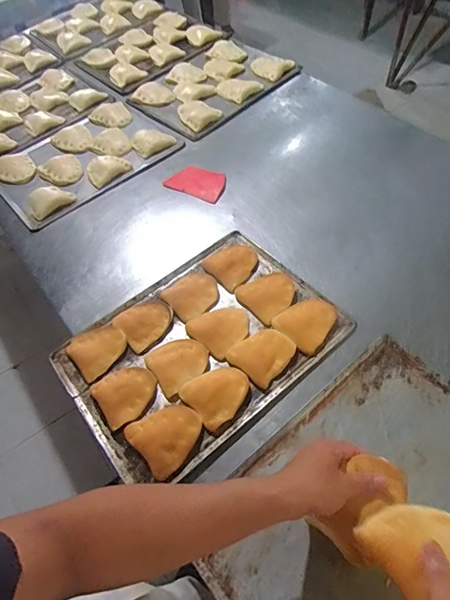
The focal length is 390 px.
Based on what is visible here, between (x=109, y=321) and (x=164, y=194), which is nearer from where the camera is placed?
(x=109, y=321)

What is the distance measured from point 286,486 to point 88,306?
53.7cm

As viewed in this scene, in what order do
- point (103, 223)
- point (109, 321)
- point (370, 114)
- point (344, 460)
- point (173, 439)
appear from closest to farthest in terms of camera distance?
1. point (344, 460)
2. point (173, 439)
3. point (109, 321)
4. point (103, 223)
5. point (370, 114)

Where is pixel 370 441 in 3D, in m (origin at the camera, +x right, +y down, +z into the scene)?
(0.213, 0.207, 0.573)

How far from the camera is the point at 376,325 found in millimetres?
689

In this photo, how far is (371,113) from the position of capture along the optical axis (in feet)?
3.355

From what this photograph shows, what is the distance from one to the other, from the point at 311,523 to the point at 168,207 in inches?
27.08

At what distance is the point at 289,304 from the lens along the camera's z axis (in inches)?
27.86

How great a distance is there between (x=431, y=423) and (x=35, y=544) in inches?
20.98

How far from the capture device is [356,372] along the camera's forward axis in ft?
2.081

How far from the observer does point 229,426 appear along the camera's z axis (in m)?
0.599

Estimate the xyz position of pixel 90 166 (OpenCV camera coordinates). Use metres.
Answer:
(-0.351, -0.347, 1.012)

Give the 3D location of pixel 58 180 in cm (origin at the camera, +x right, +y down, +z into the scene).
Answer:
(-42.1, -30.3, 98.7)

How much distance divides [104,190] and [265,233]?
16.90 inches

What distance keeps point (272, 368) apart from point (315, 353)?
0.079 m

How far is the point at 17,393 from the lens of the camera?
1.616 metres

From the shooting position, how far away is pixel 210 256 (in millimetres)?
785

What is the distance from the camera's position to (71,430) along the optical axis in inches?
57.86

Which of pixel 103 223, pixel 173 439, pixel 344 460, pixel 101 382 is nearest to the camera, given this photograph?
pixel 344 460

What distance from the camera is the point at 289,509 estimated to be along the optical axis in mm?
401

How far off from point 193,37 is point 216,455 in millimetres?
1391

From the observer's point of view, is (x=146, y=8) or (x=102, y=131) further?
(x=146, y=8)

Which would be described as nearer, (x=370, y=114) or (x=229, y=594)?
(x=229, y=594)
